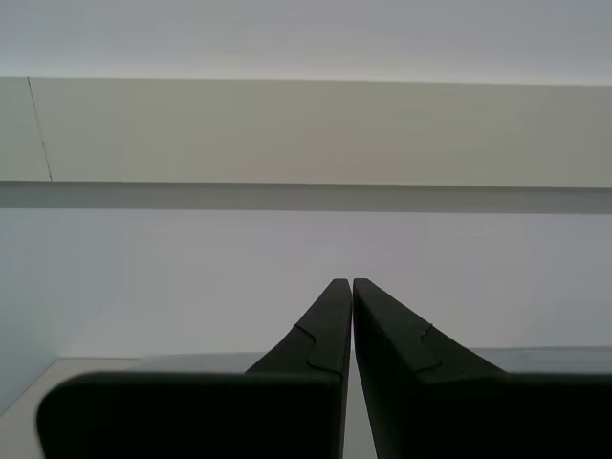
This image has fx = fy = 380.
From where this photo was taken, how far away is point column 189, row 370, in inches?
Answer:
The depth is 22.1 inches.
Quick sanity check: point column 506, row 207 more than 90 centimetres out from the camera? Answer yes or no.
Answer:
No
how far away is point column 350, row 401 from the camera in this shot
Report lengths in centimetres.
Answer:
Roughly 51.3 centimetres.
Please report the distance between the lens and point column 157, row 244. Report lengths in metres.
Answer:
0.535 metres.
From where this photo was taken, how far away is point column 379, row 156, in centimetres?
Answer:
It's roughly 45.9 centimetres from the lens.
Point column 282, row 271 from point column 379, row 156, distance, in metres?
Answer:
0.216 metres or so.
